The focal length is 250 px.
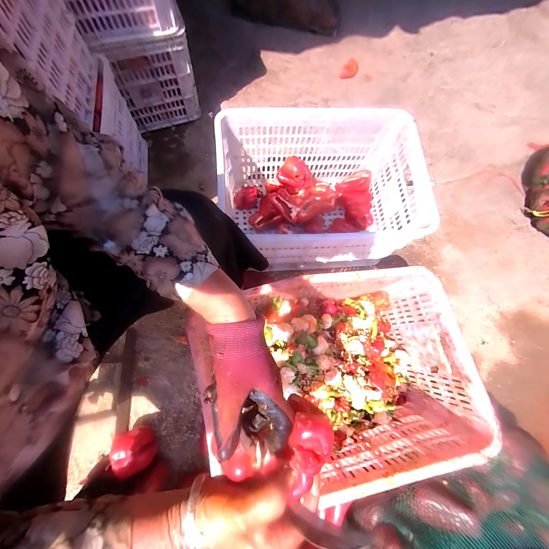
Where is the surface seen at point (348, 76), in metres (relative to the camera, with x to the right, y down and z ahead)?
(0.385, -1.025, 1.306)

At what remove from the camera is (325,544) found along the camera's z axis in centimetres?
22.7

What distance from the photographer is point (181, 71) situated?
911 mm

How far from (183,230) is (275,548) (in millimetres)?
330

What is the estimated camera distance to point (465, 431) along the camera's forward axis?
0.513 m

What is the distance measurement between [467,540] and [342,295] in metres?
0.529

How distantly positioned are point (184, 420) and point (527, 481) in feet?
2.673

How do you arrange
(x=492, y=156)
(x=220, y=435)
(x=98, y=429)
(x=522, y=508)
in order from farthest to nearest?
1. (x=492, y=156)
2. (x=98, y=429)
3. (x=522, y=508)
4. (x=220, y=435)

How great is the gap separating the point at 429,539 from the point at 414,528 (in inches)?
1.03

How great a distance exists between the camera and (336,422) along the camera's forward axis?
0.543m

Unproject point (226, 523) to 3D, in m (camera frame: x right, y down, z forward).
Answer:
(-0.044, 0.227, 0.229)

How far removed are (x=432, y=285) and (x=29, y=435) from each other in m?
0.654

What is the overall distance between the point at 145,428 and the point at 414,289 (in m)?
0.794

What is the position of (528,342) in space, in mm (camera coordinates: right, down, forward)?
(832, 222, 823)

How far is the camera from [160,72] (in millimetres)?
896

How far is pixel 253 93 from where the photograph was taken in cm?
125.0

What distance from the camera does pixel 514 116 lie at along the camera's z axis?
1137 mm

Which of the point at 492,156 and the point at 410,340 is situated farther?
the point at 492,156

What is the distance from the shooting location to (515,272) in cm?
90.0

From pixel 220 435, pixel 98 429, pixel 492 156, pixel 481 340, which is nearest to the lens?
pixel 220 435

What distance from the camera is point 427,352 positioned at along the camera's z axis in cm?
58.6

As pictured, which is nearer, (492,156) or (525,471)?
(525,471)
